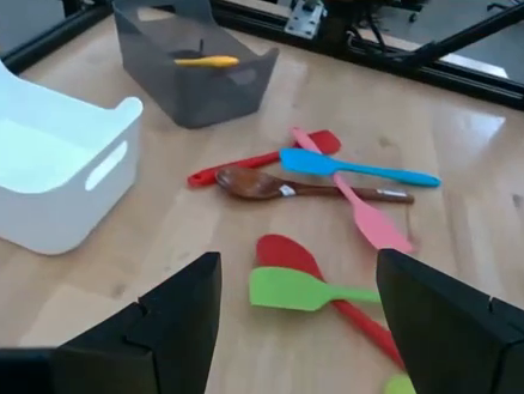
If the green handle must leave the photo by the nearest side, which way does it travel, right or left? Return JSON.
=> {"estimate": "right"}
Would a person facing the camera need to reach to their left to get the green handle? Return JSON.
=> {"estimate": "yes"}
